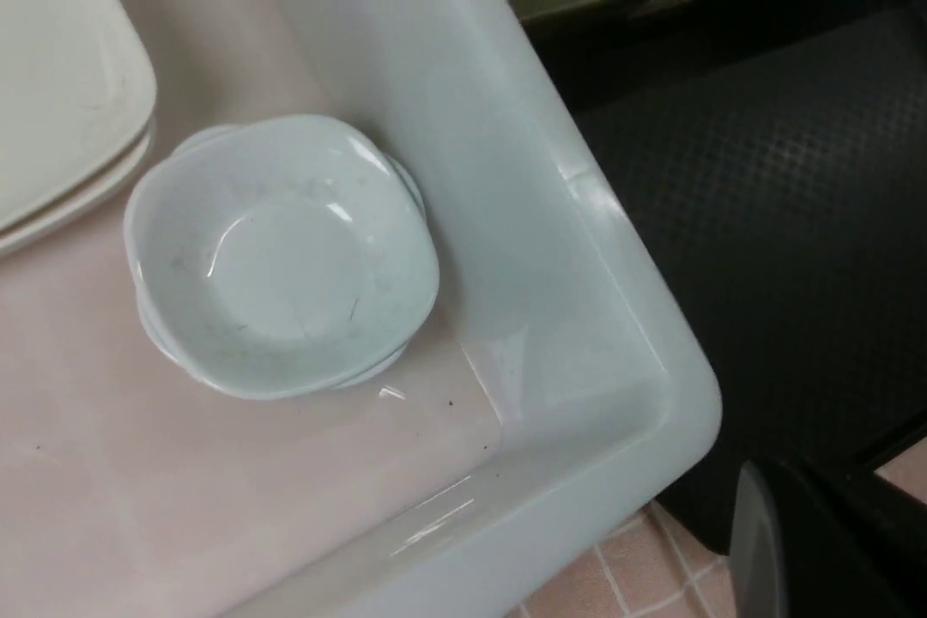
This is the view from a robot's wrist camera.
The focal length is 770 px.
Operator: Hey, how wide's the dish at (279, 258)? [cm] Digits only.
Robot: 12.9
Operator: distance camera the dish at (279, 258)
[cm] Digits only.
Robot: 37.4
